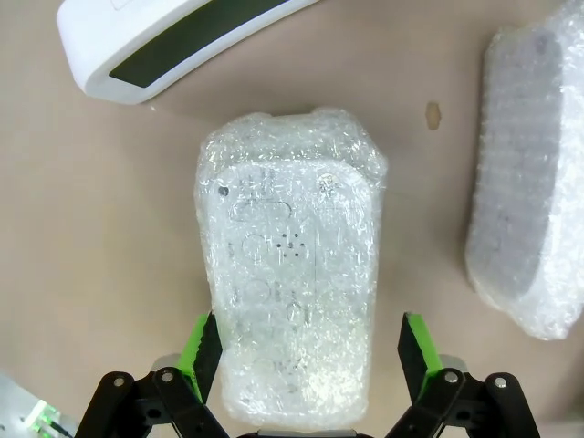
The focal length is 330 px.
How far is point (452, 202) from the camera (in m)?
0.18
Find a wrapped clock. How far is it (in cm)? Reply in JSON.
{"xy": [290, 275], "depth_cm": 14.0}
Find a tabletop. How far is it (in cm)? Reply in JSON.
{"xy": [92, 229], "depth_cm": 19.3}
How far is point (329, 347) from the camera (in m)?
0.15
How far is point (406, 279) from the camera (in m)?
0.20
